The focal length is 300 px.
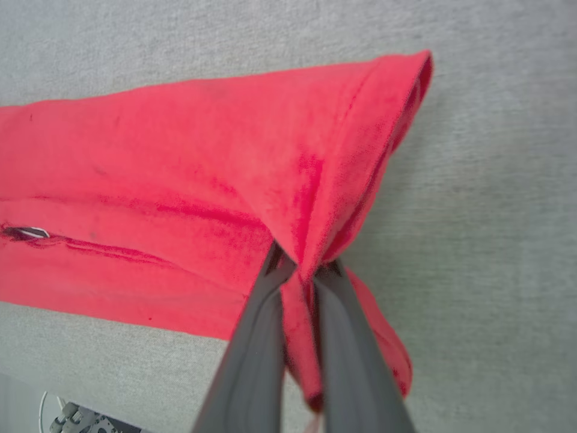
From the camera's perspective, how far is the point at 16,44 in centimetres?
25.0

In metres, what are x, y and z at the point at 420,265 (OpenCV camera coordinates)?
(0.058, 0.022, 0.128)

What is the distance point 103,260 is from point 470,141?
222 millimetres

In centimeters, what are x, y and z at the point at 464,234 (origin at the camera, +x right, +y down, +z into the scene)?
(7.4, 0.7, 12.1)

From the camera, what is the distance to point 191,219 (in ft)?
0.55

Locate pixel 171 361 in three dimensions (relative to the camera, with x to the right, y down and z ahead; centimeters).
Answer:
(-7.3, 9.0, 18.5)

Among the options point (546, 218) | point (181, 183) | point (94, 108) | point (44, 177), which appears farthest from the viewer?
point (44, 177)

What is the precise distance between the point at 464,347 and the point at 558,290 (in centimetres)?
4.3

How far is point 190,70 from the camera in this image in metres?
0.17

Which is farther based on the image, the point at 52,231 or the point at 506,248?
the point at 52,231

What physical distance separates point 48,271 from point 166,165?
0.14m

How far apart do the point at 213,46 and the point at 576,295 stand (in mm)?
208

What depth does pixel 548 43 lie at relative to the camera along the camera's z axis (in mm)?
110

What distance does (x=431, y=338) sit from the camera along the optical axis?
128 millimetres

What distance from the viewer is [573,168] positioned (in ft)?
0.35

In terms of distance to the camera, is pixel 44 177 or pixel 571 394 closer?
pixel 571 394

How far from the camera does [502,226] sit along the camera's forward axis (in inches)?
4.56

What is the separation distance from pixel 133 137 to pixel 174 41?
6.3 centimetres

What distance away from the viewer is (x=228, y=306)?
0.16 metres

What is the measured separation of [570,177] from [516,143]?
0.076ft

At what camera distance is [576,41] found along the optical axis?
0.349 ft

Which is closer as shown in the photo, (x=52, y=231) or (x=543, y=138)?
(x=543, y=138)

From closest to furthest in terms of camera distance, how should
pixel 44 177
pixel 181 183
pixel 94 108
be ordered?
pixel 181 183
pixel 94 108
pixel 44 177
